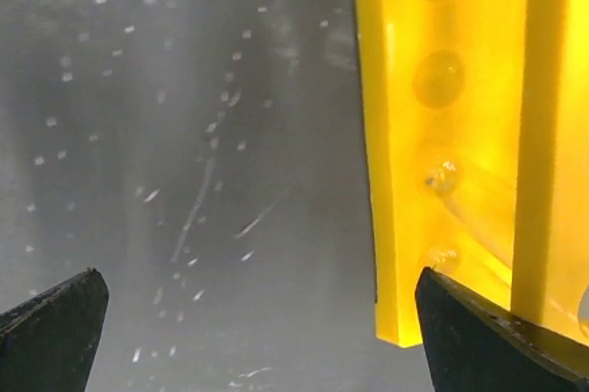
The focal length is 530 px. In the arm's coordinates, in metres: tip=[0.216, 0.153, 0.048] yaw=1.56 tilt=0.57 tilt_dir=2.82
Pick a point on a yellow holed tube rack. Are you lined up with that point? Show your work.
Yellow holed tube rack: at (426, 73)
Where the gripper would land: (241, 234)
Gap right in the picture ≈ 0.049 m
Gap up in the picture ≈ 0.057 m
Picture right, in the arm's axes = (cos(yaw), sin(yaw)) = (cos(1.56), sin(1.56)) = (0.011, 1.000)
Picture up, in the arm's axes = (-sin(yaw), cos(yaw)) = (-1.000, 0.011)
Move = gap right × picture right + gap up × picture up = 0.049 × (0.011, 1.000) + 0.057 × (-1.000, 0.011) = (-0.056, 0.050) m
New position = tip + move = (0.216, 0.153) + (-0.056, 0.050) = (0.160, 0.203) m
Length of the move = √((-0.056)² + 0.050²) = 0.075 m
Lined up (within 0.02 m)? 0.075 ≥ 0.02, so no
